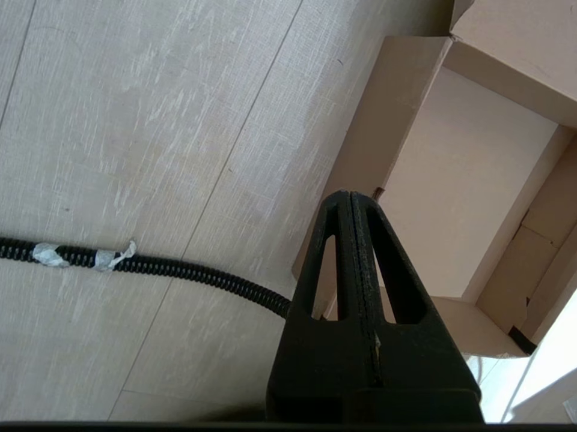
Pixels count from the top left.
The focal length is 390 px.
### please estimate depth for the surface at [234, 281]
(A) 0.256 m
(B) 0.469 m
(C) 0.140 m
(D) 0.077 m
B

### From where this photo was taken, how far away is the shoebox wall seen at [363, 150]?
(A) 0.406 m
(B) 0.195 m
A

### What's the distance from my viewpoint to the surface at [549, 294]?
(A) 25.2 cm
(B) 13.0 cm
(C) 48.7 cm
C

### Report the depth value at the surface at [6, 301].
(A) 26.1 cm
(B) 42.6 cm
B

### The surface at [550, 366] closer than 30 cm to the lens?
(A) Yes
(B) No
B

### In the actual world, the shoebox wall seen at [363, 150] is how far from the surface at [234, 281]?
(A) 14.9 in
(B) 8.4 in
B

